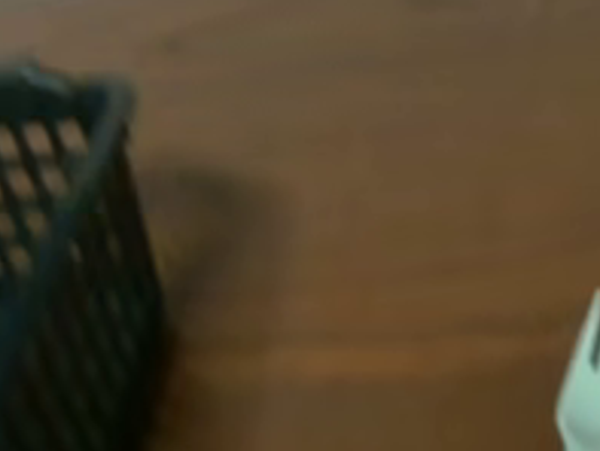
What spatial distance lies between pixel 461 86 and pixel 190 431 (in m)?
0.199

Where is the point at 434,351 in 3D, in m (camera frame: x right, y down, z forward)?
(0.043, 0.040, 0.311)

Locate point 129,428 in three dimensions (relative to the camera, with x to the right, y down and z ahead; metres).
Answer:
(-0.052, 0.063, 0.311)

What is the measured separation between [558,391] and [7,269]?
0.197 meters

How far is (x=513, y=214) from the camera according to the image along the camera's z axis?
1.163 feet

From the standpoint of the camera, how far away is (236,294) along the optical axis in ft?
1.168

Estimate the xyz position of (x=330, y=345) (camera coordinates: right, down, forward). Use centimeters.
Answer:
(1.1, 4.0, 32.4)

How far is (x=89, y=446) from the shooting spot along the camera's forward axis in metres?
0.279

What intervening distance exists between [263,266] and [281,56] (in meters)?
0.153

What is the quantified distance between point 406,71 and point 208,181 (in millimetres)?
104

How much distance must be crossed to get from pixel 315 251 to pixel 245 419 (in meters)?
0.079

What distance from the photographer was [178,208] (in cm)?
40.5

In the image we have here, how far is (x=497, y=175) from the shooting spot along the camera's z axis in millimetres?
374

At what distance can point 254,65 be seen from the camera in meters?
0.481

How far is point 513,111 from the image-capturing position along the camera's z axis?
0.404 m

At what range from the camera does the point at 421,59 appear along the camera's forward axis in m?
0.452

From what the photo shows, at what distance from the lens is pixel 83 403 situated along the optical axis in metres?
0.274
